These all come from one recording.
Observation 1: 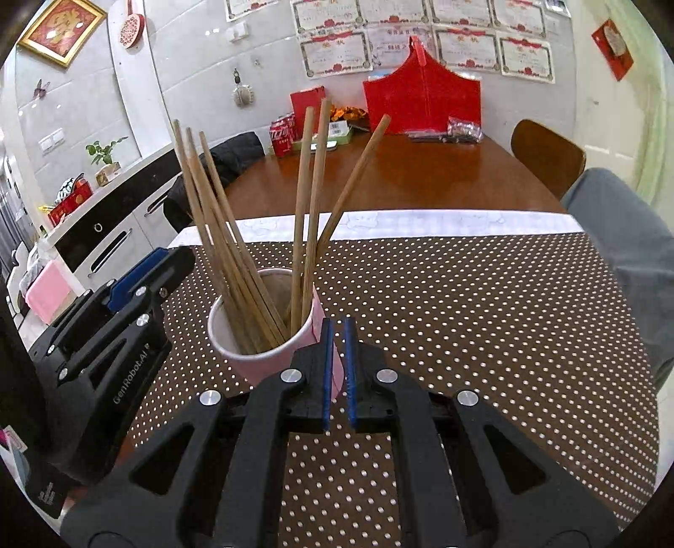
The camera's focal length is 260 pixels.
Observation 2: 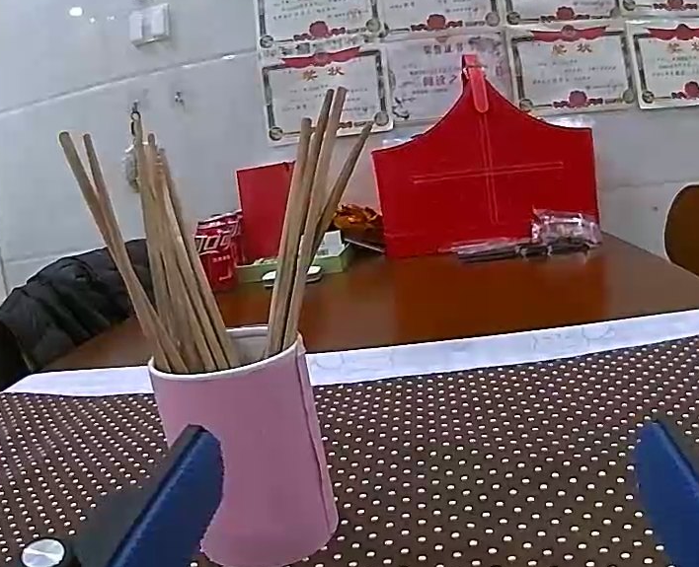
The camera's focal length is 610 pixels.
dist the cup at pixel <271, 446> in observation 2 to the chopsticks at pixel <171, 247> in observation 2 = 0.11 m.
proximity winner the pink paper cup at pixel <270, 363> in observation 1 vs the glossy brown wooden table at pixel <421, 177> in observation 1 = The pink paper cup.
